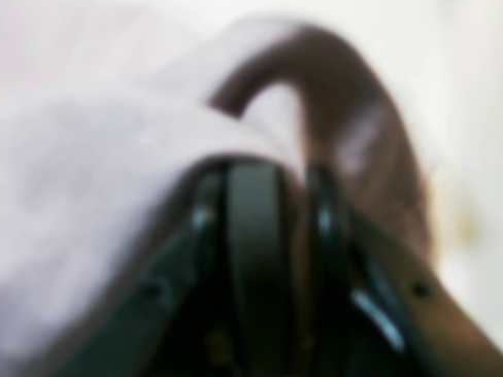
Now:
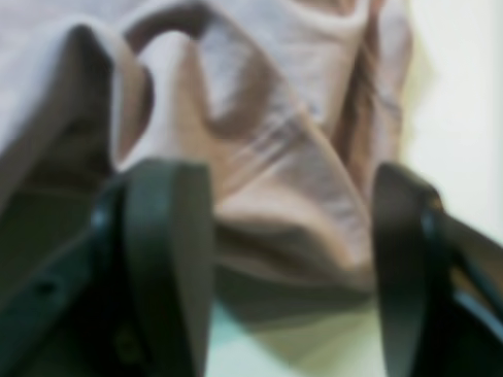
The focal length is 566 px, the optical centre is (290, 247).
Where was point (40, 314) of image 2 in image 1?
on the gripper
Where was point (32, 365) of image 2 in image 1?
on the gripper
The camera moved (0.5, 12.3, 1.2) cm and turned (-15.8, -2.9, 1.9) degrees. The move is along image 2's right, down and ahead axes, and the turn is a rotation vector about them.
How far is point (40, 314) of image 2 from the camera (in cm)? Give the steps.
Same point in image 1: it moves with the camera, so can't triangulate
Depth by eye: about 7.5 cm
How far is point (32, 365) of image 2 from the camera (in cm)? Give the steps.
Same point in image 1: it moves with the camera, so can't triangulate
Depth by eye: about 6.8 cm
